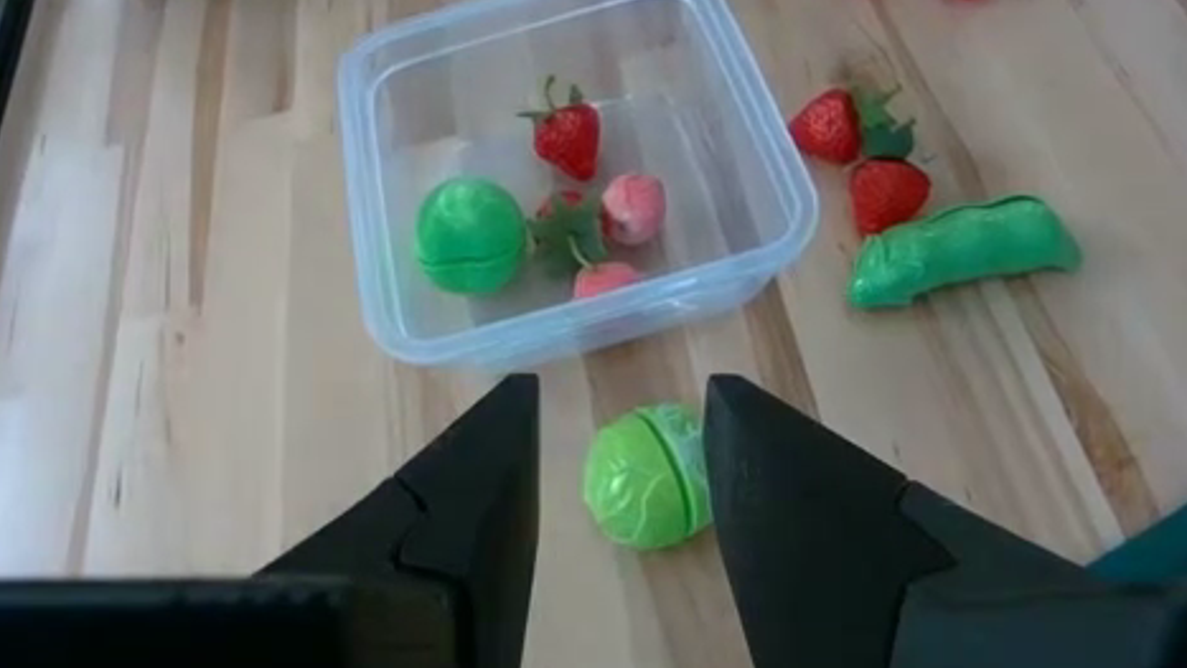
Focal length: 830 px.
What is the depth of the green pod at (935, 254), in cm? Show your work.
Real span ≈ 8.3 cm
Edge pixels: (852, 272), (1063, 228)
Span in pixels = √((1063 − 852)² + (272 − 228)²) = 216 px
Distance = focal length × real span ÷ span in pixels = 830 × 8.3 ÷ 216 = 31.9 cm
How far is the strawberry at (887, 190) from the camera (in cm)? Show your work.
Real span ≈ 3.2 cm
Edge pixels: (851, 203), (928, 177)
Span in pixels = √((928 − 851)² + (203 − 177)²) = 81 px
Distance = focal length × real span ÷ span in pixels = 830 × 3.2 ÷ 81 = 32.8 cm
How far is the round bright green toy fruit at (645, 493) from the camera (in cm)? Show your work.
Real span ≈ 4.8 cm
Edge pixels: (635, 410), (652, 546)
Span in pixels = √((652 − 635)² + (546 − 410)²) = 137 px
Distance = focal length × real span ÷ span in pixels = 830 × 4.8 ÷ 137 = 29.1 cm
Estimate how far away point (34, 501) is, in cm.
36.4
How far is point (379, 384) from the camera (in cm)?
36.6
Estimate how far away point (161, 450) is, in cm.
36.7
